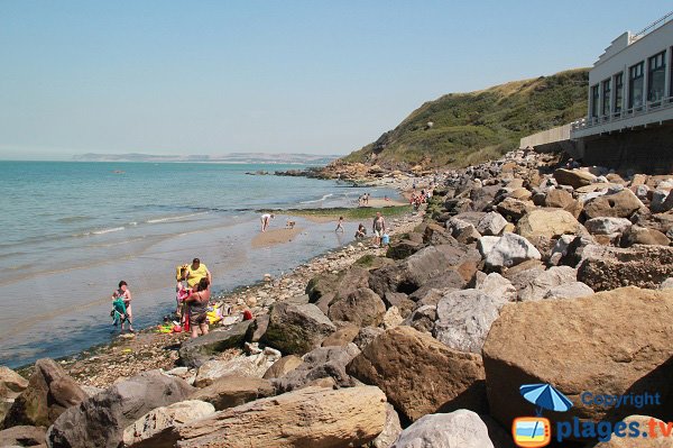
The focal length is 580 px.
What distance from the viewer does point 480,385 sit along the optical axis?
16.8 ft

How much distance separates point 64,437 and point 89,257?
70.0 feet

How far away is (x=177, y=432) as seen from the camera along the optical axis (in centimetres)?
499

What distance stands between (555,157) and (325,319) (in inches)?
1149

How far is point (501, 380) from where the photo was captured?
4488 mm

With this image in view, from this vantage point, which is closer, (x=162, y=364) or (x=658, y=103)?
(x=162, y=364)

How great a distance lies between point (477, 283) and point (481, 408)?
361 cm

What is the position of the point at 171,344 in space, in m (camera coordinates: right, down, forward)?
(-3.93, 2.85, 13.66)

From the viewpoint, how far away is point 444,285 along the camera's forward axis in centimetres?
988

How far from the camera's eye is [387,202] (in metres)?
50.4

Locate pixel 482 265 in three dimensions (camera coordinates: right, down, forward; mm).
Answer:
(2655, 753, 10438)

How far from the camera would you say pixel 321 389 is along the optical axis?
512cm

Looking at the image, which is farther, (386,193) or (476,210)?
(386,193)

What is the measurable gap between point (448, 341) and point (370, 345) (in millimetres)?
835

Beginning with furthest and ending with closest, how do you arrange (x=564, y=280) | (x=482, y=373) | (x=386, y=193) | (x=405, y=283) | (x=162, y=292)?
(x=386, y=193), (x=162, y=292), (x=405, y=283), (x=564, y=280), (x=482, y=373)

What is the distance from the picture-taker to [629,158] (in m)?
23.2

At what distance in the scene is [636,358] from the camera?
428cm

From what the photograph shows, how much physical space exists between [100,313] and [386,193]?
47.9 metres

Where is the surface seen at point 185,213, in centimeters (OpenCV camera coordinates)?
(-1245, -83, 4750)

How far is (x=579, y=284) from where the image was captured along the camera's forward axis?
6.58 metres

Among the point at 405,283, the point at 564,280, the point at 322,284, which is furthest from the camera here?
the point at 322,284

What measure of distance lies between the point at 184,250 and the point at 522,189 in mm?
16056

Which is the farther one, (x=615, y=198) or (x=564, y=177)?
(x=564, y=177)
